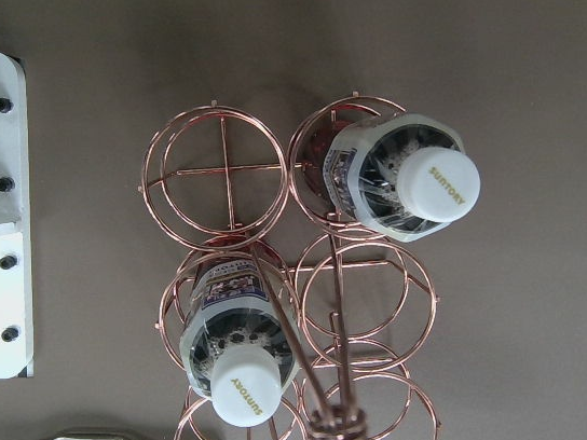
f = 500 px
> the depth at the surface at 163,83? Roughly is fine. Answer in a sentence.
It's about 39 centimeters away.
> distance camera the surface at 563,290
Roughly is fine. Tell me briefly.
Somewhere near 44 centimeters.
> The surface at 42,377 is how far from the camera? Roughly is fine. Answer in a sentence.
The camera is 42 centimeters from the surface at 42,377.
> What depth would a depth sensor at the camera report for the surface at 448,28? Roughly is fine. Answer in a sentence.
The surface at 448,28 sits about 40 centimeters away.
> Give the depth of the surface at 308,301 relative to the camera. Roughly is fine. Tell me briefly.
Around 43 centimeters.
